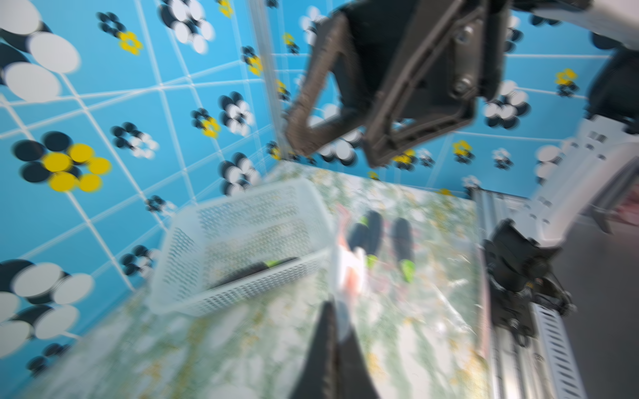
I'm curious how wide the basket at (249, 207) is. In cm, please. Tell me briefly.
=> Somewhere near 26 centimeters.
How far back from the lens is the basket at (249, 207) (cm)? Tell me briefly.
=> Approximately 62 centimeters.
